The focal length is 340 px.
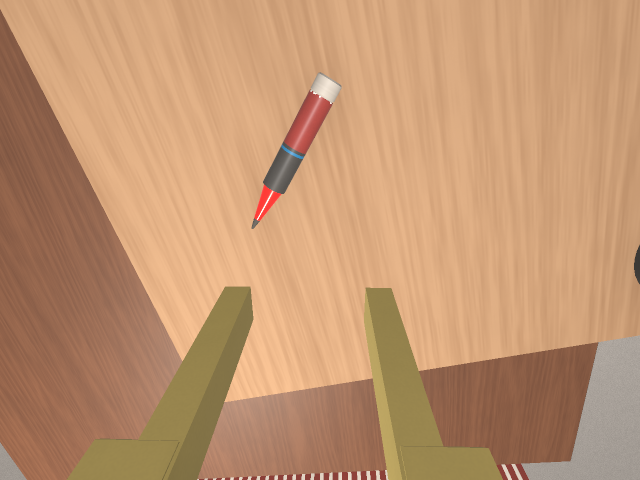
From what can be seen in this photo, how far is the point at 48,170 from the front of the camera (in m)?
0.262

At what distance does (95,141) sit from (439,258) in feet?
0.906

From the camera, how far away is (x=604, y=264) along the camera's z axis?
0.274 m

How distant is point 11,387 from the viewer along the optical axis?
13.94 inches

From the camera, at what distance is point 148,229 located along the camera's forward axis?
0.904 feet

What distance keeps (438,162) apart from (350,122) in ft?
0.229

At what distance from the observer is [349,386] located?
1.106 feet

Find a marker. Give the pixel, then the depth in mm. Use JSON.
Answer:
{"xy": [297, 142], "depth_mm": 227}

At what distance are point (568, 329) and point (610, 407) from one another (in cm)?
176.1

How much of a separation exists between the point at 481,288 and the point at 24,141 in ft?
1.226

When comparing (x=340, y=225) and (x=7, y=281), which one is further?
(x=7, y=281)

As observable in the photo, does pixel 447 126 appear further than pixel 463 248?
No

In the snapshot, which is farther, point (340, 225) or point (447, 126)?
point (340, 225)

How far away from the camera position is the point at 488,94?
0.748 feet

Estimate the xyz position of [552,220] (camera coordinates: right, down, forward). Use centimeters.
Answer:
(17.7, -1.5, 26.1)

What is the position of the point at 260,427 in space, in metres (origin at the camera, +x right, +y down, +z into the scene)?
(-0.063, 0.200, 0.364)

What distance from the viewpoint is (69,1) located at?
21.6 centimetres

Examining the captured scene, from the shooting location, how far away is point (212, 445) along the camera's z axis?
37.8cm
